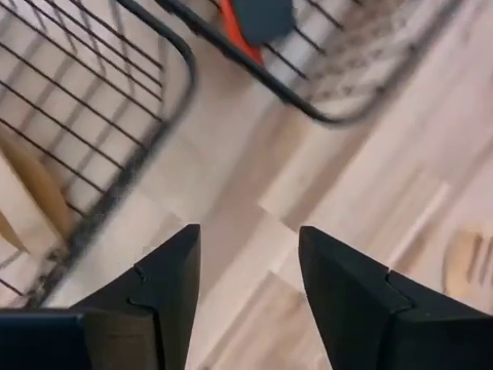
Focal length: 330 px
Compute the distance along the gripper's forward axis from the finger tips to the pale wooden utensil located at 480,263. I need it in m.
0.157

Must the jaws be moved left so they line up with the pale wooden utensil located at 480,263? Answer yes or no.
no

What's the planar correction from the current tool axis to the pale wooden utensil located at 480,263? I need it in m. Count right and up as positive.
(0.222, -0.108)

